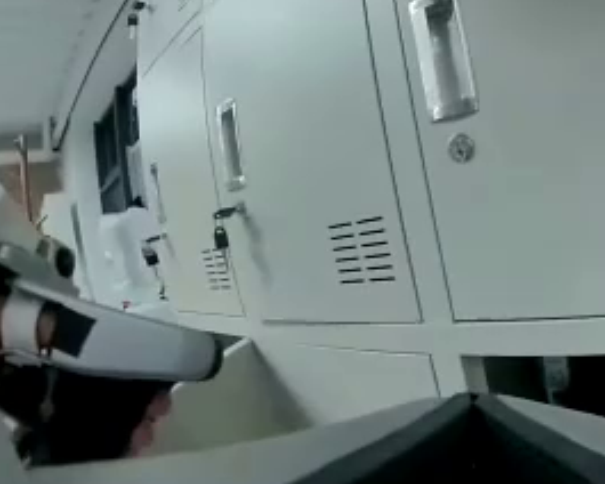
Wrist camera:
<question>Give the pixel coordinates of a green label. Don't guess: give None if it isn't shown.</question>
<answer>None</answer>
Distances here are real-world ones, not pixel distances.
<question>Determine the distance from the point at <558, 339> to the point at <275, 140>.</question>
<answer>about 13.2 inches</answer>
<question>Which lies at a shorter distance from the camera: the lockers at <585, 90> or the point at <441, 345>? Don't guess: give None if it isn't shown.</question>
<answer>the lockers at <585, 90></answer>
<question>Is the point at <530, 313> at less than 5 inches from the camera? Reply YES or NO.</question>
<answer>NO</answer>
